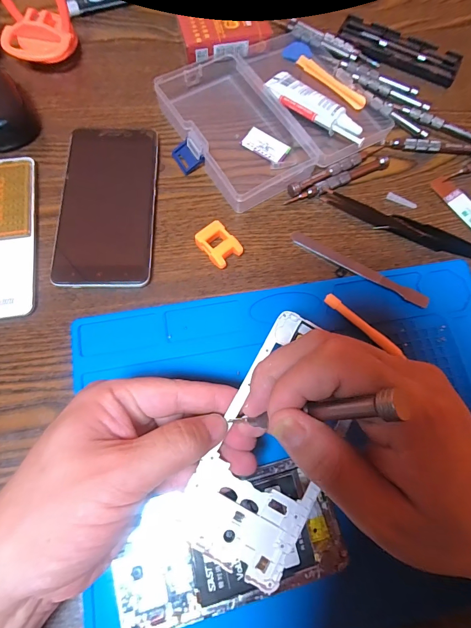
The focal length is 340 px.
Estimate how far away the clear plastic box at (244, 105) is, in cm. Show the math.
Opposite edges: (226, 200), (390, 118)
Actual size across the view ≈ 17.0 cm
Size in pixels = √((390 − 226)² + (200 − 118)²) = 183 px
Depth = focal length × actual size ÷ size in pixels = 340 × 17.0 ÷ 183 = 31.6 cm
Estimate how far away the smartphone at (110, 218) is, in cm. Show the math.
Opposite edges: (110, 129), (99, 287)
Actual size across the view ≈ 13.3 cm
Size in pixels = √((110 − 99)² + (287 − 129)²) = 158 px
Depth = focal length × actual size ÷ size in pixels = 340 × 13.3 ÷ 158 = 28.6 cm
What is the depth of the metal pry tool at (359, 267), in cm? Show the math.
Opposite edges: (291, 236), (428, 304)
Actual size across the view ≈ 12.5 cm
Size in pixels = √((428 − 291)² + (304 − 236)²) = 153 px
Depth = focal length × actual size ÷ size in pixels = 340 × 12.5 ÷ 153 = 27.8 cm
